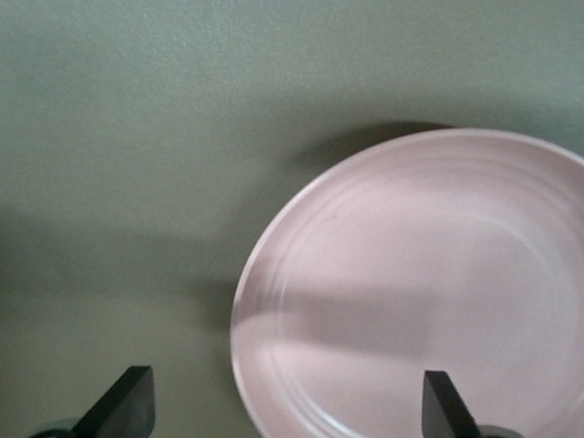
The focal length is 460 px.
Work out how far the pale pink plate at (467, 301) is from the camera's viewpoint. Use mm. 221 mm
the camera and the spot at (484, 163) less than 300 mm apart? yes
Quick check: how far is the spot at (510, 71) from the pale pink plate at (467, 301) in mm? 109 mm
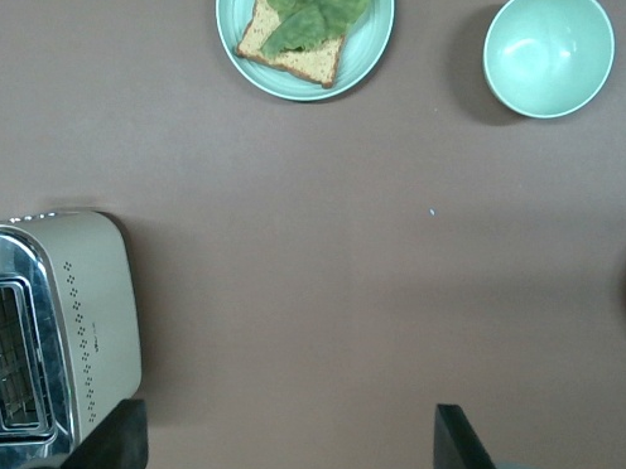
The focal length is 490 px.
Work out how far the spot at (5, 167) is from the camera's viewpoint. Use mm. 615 mm
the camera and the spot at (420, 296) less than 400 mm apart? no
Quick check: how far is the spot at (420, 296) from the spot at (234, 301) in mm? 234 mm
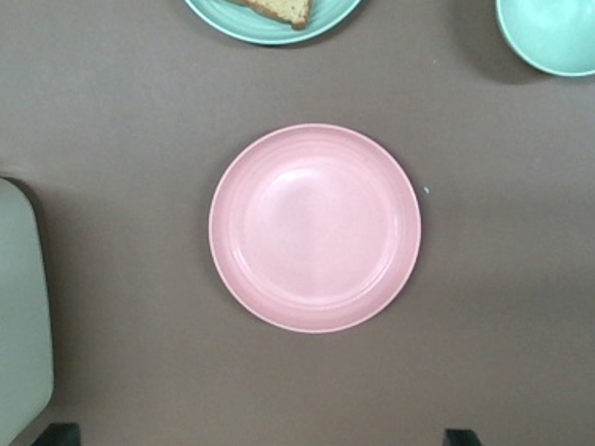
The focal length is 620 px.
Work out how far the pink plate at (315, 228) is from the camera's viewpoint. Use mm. 600 mm
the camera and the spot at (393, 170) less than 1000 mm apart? yes
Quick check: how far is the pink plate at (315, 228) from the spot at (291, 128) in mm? 99 mm
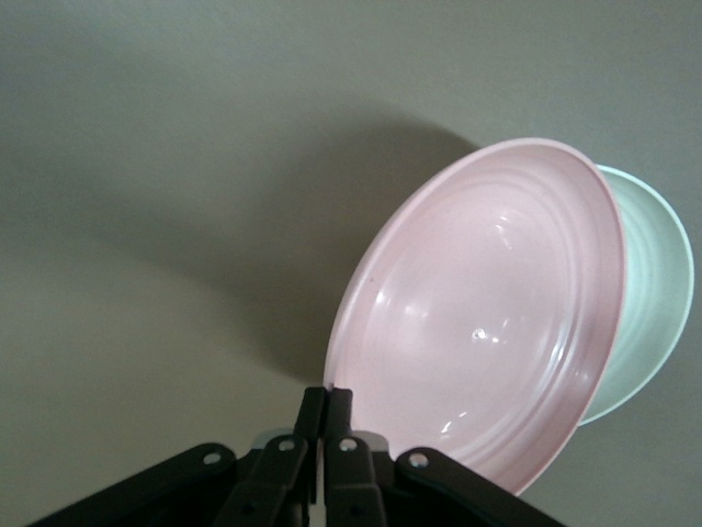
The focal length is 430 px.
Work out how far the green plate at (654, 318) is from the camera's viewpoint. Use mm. 301 mm
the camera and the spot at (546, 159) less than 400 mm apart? yes
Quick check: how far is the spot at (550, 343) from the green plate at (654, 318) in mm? 148 mm
